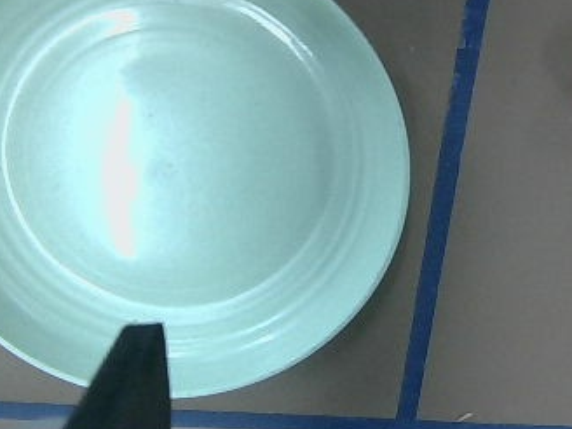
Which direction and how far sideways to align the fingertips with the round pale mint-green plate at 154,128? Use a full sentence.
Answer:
The left/right displacement of the round pale mint-green plate at 154,128 relative to the tool tip is 9.7 cm to the left.
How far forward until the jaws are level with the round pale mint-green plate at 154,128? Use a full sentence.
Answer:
The approach depth from the fingertips to the round pale mint-green plate at 154,128 is about 17.9 cm.
